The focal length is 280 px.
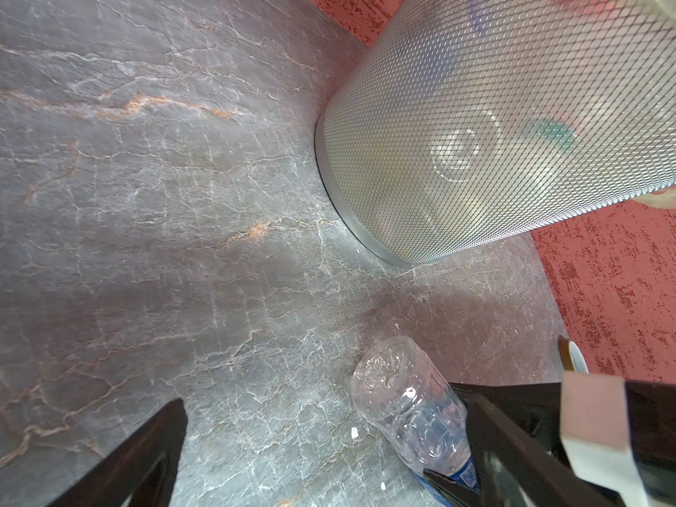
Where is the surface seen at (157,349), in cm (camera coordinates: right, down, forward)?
(-10.0, 5.0, 15.4)

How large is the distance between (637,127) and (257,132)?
25.4 cm

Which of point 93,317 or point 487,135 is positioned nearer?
point 93,317

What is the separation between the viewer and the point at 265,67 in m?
0.289

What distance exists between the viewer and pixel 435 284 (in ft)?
1.181

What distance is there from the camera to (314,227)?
260mm

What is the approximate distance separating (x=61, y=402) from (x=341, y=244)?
0.211 m

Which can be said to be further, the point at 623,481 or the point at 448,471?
the point at 448,471

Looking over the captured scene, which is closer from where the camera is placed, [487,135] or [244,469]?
[244,469]

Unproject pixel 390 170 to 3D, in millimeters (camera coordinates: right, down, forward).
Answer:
(43, -65, 241)

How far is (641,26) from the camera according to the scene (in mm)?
130

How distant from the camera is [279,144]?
0.266 m

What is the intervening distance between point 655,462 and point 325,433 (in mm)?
163

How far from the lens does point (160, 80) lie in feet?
0.682

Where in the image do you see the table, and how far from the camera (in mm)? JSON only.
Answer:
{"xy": [143, 197], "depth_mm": 174}

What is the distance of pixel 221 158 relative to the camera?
0.721ft

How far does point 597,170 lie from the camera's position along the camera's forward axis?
0.186 m

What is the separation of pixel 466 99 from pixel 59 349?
26.3 centimetres
